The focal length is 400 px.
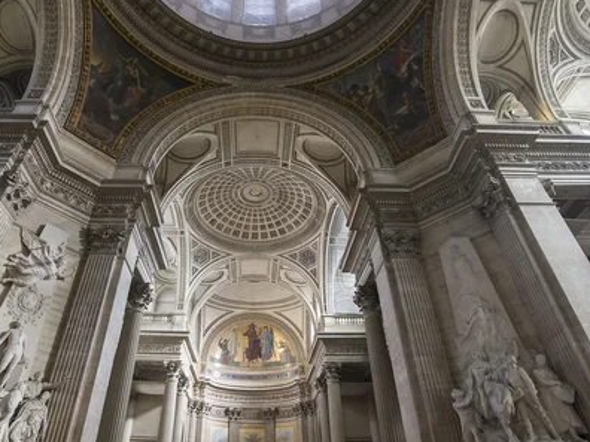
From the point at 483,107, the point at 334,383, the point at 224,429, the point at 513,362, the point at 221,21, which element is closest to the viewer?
the point at 513,362

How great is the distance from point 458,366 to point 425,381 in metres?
0.70

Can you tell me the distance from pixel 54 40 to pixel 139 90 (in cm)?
246

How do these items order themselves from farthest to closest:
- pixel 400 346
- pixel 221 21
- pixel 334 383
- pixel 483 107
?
pixel 334 383 > pixel 221 21 > pixel 483 107 > pixel 400 346

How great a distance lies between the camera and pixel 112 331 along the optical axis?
27.1 feet

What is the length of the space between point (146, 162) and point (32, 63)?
450cm

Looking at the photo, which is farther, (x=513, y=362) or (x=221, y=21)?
(x=221, y=21)

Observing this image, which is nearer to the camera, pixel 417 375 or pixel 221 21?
pixel 417 375

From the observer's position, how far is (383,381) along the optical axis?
10.7 metres

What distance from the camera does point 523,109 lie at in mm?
11037

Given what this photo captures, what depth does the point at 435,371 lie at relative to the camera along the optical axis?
7.76m

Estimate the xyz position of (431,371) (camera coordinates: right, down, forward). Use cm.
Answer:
(253, 282, 776)

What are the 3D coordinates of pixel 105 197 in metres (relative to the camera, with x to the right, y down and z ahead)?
(-4.85, -0.61, 9.72)

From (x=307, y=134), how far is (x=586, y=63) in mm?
8835

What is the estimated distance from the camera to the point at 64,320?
7.86 metres

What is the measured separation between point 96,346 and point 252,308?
1722 centimetres

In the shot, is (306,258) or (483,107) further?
(306,258)

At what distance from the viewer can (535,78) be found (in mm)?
11289

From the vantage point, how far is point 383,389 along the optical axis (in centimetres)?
1065

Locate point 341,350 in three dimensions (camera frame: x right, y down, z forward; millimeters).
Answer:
(2030, 5794, 18131)

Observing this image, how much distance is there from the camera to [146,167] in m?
10.5

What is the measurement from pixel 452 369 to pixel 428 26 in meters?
8.73

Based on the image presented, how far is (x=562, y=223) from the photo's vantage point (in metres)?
8.14
